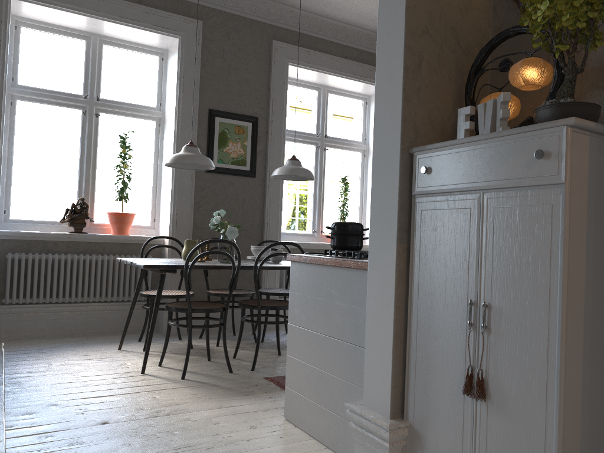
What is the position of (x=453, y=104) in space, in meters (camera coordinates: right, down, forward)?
(0.51, -0.49, 2.08)

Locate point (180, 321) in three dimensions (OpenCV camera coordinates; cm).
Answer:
(-133, 88, 484)

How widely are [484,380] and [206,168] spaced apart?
307 cm

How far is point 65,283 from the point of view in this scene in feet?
14.9

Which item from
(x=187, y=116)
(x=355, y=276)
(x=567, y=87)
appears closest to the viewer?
(x=567, y=87)

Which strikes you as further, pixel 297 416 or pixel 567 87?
pixel 297 416

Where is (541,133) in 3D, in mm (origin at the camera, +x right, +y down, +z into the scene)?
(611, -264, 1475)

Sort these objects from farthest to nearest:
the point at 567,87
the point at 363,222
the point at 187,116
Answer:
1. the point at 363,222
2. the point at 187,116
3. the point at 567,87

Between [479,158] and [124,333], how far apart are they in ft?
11.1

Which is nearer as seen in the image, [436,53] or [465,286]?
[465,286]

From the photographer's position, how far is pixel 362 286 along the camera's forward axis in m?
2.19

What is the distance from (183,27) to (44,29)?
1.20 metres

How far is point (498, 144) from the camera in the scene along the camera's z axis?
5.26ft

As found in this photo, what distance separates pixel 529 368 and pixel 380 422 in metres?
0.63

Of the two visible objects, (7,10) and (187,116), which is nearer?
(7,10)

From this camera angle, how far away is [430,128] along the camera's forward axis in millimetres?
2014

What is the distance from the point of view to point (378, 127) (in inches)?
81.0

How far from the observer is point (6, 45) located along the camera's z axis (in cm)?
416

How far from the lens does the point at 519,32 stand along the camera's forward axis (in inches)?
73.3

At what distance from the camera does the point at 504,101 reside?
1.68m

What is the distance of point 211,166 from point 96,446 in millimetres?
2190

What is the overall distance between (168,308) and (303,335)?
1326 mm

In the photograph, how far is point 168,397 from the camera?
2.99 m
